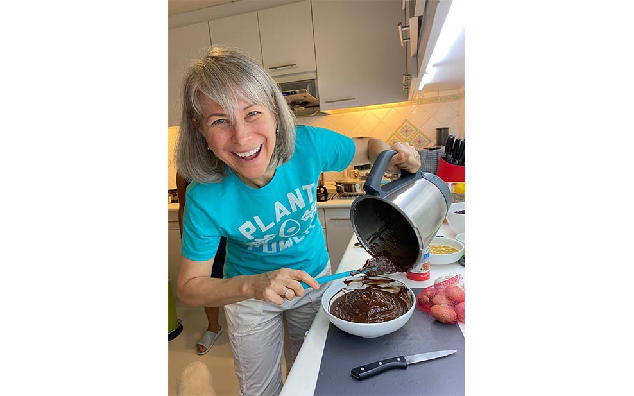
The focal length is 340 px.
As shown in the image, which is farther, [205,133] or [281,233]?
[281,233]

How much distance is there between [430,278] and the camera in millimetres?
1052

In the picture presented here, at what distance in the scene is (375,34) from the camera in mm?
2410

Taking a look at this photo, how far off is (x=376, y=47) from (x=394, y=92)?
340 mm

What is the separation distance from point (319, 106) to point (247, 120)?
71.8 inches

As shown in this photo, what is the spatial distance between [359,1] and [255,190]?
1.99 metres

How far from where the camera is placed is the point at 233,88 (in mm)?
852

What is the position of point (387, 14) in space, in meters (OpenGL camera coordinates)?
(0.49, 1.26, -2.35)

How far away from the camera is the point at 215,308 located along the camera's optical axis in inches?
88.9

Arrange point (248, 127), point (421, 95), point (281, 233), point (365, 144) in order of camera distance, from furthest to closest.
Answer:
point (421, 95), point (365, 144), point (281, 233), point (248, 127)

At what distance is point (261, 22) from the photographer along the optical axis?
101 inches

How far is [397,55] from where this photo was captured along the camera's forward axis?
7.86 feet

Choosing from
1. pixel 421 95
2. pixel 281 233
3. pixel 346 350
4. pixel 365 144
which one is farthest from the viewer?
pixel 421 95

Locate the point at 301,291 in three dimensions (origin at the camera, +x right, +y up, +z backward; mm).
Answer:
(-36, -213, -777)

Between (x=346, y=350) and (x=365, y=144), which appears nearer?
(x=346, y=350)

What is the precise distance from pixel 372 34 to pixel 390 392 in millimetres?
2361

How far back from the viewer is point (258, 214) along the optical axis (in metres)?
1.01

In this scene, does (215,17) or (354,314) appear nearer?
(354,314)

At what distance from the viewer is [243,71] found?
0.88 metres

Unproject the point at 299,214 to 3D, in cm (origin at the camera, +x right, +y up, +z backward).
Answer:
(-5, -5, -109)

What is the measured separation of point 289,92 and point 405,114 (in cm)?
92

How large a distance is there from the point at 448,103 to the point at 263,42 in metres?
1.46

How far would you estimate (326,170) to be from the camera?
1.23 meters
